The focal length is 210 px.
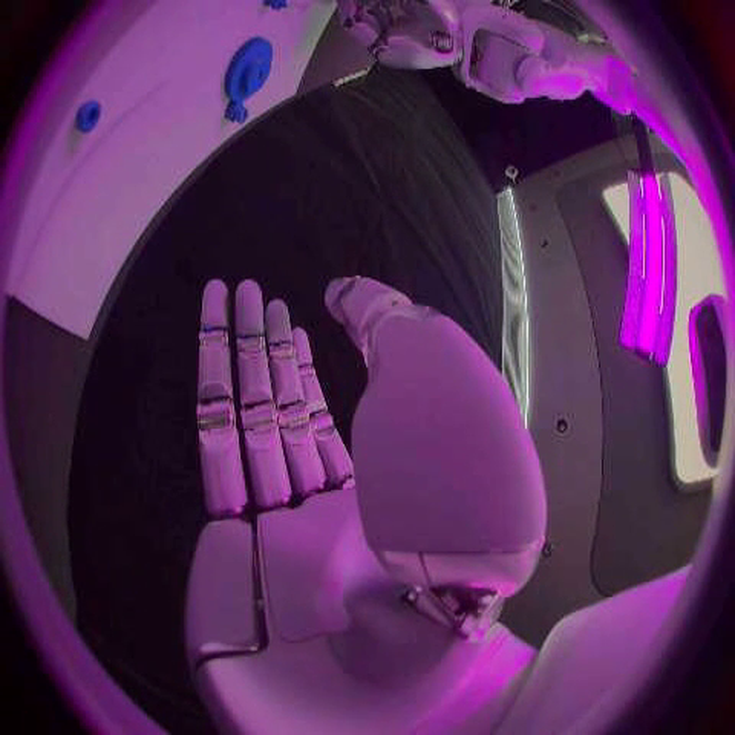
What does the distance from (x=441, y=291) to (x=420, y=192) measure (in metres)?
0.418

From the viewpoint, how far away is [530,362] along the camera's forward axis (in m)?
1.446

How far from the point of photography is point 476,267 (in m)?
1.319

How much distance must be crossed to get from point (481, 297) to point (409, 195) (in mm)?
880

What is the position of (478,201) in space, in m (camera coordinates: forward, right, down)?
(1.489, 1.056, -1.196)

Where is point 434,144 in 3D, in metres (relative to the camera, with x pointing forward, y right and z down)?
(1.045, 0.483, -1.189)

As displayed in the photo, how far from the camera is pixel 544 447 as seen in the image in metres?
1.177

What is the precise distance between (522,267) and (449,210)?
49.23 inches

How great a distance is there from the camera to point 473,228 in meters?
1.340

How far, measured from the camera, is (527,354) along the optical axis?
4.834ft

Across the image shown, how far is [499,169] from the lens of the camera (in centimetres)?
174.3

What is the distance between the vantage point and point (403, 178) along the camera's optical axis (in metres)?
0.773

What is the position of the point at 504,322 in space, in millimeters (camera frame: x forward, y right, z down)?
(1642, 1316, -320)

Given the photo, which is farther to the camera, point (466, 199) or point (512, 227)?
point (512, 227)

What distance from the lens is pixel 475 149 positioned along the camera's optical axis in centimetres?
160.8

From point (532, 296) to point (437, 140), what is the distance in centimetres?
138.8

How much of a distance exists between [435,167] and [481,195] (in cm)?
98.7

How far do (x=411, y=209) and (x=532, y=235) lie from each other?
182.7 centimetres

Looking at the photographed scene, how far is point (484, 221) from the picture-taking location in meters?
1.540

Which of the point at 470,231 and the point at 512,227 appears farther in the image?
the point at 512,227
